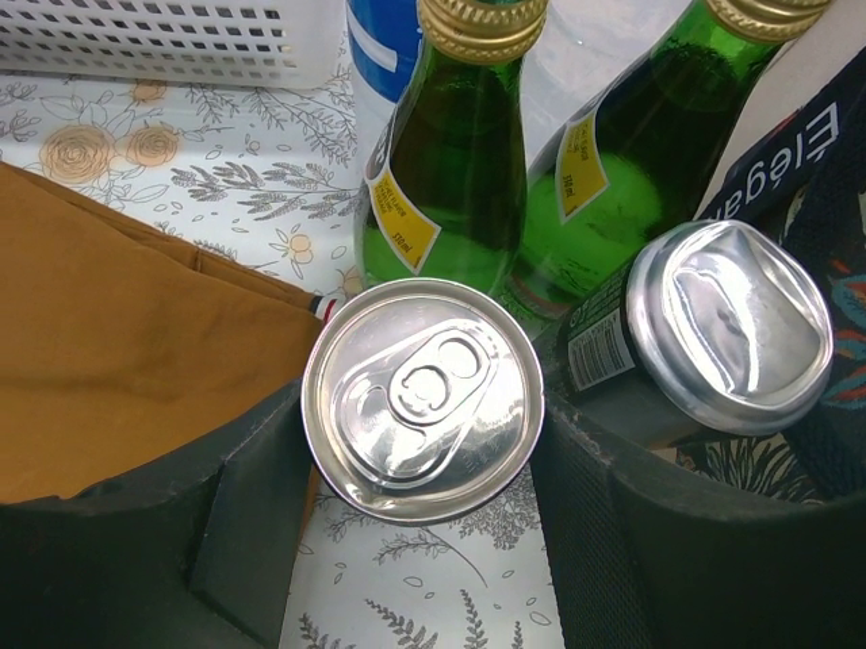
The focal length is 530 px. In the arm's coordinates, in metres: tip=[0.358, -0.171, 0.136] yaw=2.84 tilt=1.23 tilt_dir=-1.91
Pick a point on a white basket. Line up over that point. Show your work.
White basket: at (278, 43)
Spot straight below the gripper: (417, 393)
Error right in the picture ≈ -0.066 m
Error up in the picture ≈ 0.185 m
Picture right, in the arm's axes = (cos(yaw), sin(yaw)) = (cos(2.84), sin(2.84)) = (-0.955, 0.297)
Picture up, in the arm's axes = (-sin(yaw), cos(yaw)) = (-0.297, -0.955)
Move = error right × picture right + error up × picture up = -0.066 × (-0.955, 0.297) + 0.185 × (-0.297, -0.955) = (0.008, -0.196) m
Goal = tip + move = (0.358, -0.171) + (0.008, -0.196) = (0.366, -0.367) m
Length of the move = √(0.008² + (-0.196)²) = 0.196 m
Lined up already (within 0.02 m)? 0.196 ≥ 0.02, so no
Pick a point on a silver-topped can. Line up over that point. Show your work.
Silver-topped can: at (422, 399)
Spot straight below the gripper: (417, 393)
Error right in the picture ≈ -0.002 m
Error up in the picture ≈ -0.009 m
Picture right, in the arm's axes = (cos(yaw), sin(yaw)) = (cos(2.84), sin(2.84)) = (-0.955, 0.297)
Picture up, in the arm's axes = (-sin(yaw), cos(yaw)) = (-0.297, -0.955)
Move = error right × picture right + error up × picture up = -0.002 × (-0.955, 0.297) + (-0.009) × (-0.297, -0.955) = (0.005, 0.008) m
Goal = tip + move = (0.358, -0.171) + (0.005, 0.008) = (0.363, -0.163) m
Length of the move = √(0.005² + 0.008²) = 0.009 m
Lined up already (within 0.02 m)? 0.009 < 0.02, so yes
